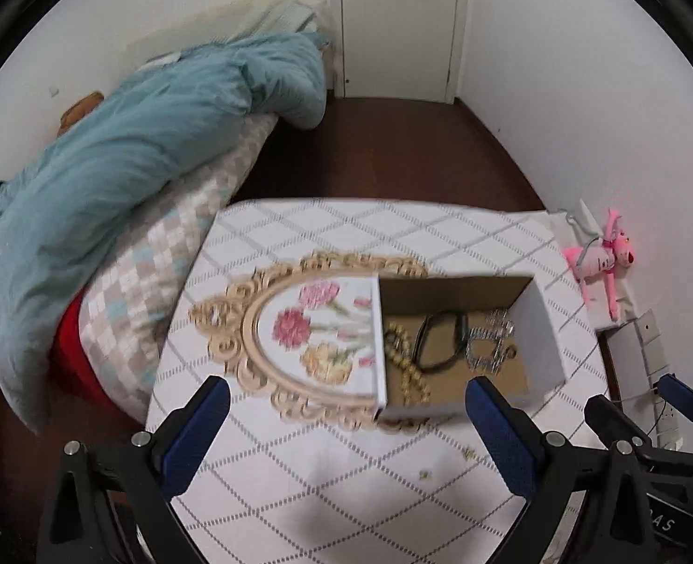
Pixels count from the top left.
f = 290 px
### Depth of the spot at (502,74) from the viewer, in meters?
Approximately 1.09 m.

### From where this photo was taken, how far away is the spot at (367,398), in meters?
Looks like 0.26 m.

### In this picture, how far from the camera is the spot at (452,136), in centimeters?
Maybe 149 cm.

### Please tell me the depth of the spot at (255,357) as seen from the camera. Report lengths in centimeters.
I'd estimate 29 cm.

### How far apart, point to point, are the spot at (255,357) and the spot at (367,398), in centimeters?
~12 cm

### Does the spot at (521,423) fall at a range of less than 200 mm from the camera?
yes

